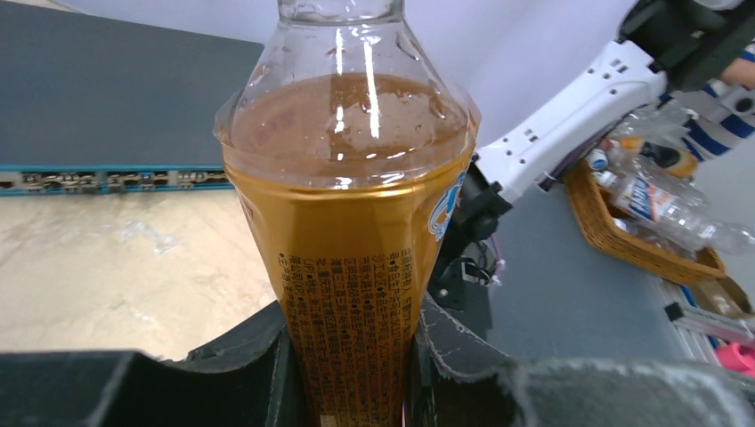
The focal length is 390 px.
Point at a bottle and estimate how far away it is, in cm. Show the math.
Location: (659, 209)
Edges: (661, 236), (679, 198)
Size in the image = √((679 − 661)² + (236 − 198)²) = 42 px
Actual size ≈ 7.4 cm
Distance = focal length × actual size / size in the image = 390 × 7.4 / 42 = 68.7 cm
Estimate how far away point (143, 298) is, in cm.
36.9
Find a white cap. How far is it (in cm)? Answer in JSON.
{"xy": [604, 177], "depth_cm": 74.7}
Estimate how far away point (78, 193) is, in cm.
40.6
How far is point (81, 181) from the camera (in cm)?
39.2
